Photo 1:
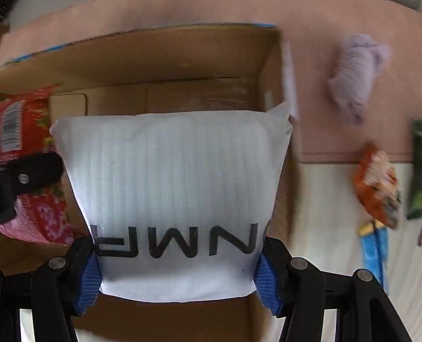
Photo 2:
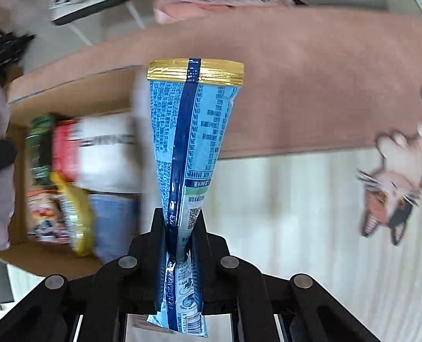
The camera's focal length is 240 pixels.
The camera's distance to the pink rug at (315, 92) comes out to 32.8 centimetres.
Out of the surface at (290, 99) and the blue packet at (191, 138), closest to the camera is the blue packet at (191, 138).
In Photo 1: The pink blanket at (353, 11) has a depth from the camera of 22.7 centimetres.
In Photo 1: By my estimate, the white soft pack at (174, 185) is 8.7 centimetres from the camera.
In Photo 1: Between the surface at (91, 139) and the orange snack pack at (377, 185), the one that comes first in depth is the surface at (91, 139).
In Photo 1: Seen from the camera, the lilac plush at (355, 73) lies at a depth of 20.3 centimetres.
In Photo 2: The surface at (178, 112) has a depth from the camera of 7.5 centimetres.
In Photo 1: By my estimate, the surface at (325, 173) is 25.2 centimetres from the camera.
